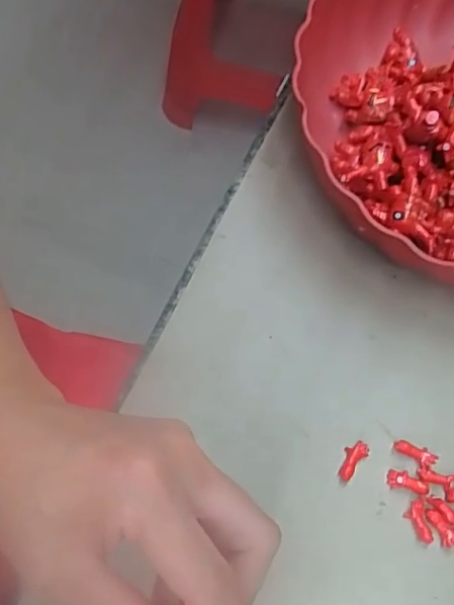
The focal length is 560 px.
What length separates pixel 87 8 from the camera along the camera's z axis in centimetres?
154.1

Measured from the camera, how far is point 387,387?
0.32 m

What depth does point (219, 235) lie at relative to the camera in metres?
0.35

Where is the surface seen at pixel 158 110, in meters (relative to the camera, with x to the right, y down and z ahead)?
(-0.157, -0.409, 1.372)

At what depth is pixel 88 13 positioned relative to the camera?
1.55 meters

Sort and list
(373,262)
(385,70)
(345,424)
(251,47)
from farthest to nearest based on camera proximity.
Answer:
(251,47)
(385,70)
(373,262)
(345,424)

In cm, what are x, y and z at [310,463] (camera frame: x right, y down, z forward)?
(4.7, 9.1, 30.2)

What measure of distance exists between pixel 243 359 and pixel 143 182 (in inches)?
46.47

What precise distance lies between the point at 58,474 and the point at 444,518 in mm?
218

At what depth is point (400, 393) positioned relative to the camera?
1.058 ft

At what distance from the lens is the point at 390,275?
1.164ft

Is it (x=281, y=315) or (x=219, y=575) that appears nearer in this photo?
(x=219, y=575)

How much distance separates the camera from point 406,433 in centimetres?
31.1

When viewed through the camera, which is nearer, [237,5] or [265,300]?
[265,300]

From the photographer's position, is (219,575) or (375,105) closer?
(219,575)

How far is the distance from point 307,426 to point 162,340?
9.7 centimetres

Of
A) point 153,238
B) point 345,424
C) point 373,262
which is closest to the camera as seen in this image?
point 345,424

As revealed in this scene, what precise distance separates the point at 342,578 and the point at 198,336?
6.09 inches

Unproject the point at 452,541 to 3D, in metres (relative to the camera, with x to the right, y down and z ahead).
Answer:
(0.120, 0.128, 0.283)

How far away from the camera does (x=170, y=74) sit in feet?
4.16

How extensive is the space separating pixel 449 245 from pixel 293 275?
0.296ft

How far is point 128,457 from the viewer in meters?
0.17

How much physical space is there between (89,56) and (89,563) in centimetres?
161.6
